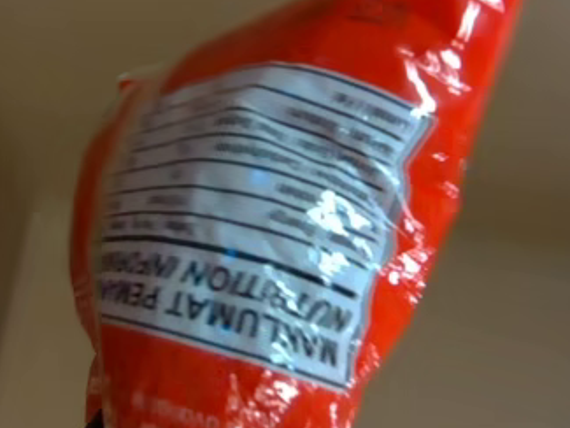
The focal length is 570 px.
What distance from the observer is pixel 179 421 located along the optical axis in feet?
0.204

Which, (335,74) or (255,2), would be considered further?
(255,2)

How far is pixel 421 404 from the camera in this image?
1.518 feet

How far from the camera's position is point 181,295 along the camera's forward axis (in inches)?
2.56

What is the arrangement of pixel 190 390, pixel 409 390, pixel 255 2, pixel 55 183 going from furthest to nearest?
pixel 409 390 > pixel 55 183 > pixel 255 2 > pixel 190 390

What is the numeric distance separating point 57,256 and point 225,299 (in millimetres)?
413

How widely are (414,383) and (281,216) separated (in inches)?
16.99

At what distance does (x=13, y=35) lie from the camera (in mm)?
276

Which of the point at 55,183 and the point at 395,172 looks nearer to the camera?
the point at 395,172

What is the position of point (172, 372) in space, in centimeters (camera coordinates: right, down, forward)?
(-1.3, 1.8, 6.3)

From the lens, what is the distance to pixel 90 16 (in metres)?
0.267

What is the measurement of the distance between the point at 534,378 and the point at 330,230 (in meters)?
0.469

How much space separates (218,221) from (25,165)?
0.378 metres

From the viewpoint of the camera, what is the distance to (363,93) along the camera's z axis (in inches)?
2.79

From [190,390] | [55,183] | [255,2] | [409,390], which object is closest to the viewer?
[190,390]

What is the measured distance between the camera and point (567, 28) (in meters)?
0.300

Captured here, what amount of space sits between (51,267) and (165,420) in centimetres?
41.0

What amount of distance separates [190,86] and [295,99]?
15 mm

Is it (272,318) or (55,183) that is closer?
(272,318)

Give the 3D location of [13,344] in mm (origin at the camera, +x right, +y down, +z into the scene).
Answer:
(-205, 99, 409)

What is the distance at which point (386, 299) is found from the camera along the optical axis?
0.233 ft

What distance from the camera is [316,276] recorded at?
6.7 cm

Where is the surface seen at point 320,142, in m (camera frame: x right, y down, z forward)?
(0.004, -0.009, 0.069)
